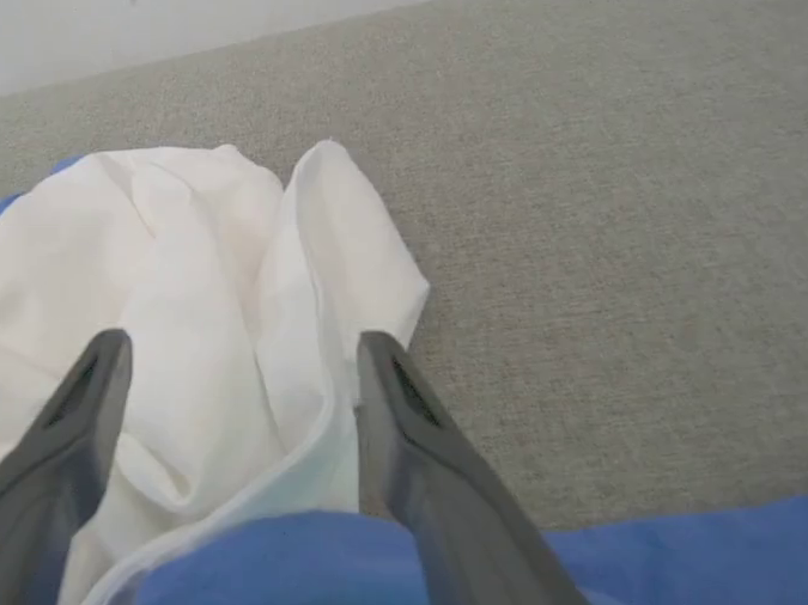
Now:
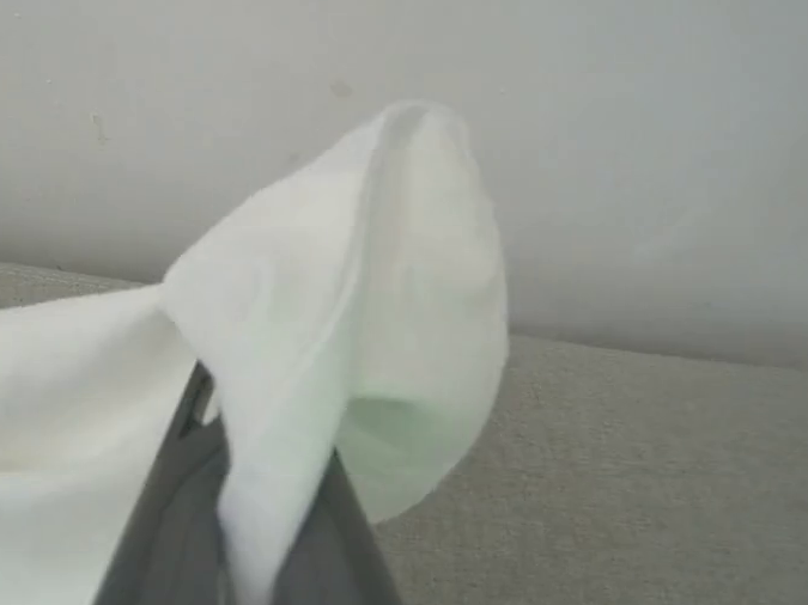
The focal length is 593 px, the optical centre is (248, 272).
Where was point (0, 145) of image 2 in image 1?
[63, 5]
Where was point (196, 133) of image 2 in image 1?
out of view
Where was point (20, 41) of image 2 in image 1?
out of view
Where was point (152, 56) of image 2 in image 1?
out of view
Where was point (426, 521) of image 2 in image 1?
[352, 37]
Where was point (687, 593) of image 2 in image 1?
[532, 15]
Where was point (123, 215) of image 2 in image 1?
[154, 38]
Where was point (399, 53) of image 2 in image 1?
out of view
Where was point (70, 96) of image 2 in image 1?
out of view
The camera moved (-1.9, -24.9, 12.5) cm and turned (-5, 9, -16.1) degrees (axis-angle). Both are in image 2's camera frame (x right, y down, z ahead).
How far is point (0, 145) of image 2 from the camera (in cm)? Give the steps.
Same point in image 1: (63, 5)
Lens distortion: small
Corrected for the turn = (63, 5) rotated by (5, -9, 16.1) degrees = (44, -137)
Shift in y = -137 - 145 = -282 px
Pixels from centre = -137 - 272 = -409 px
Depth = (focal length × move down - pixels from centre × move ahead) / shift = (593 × (-24.9) - (-409) × 12.5) / (-282) = (-14765.7 - (-5112.5)) / (-282) = -9653.2 / (-282) = 34.2 cm
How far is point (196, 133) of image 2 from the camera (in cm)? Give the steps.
Same point in image 1: out of view, so can't triangulate
Depth ≈ 31.1 cm
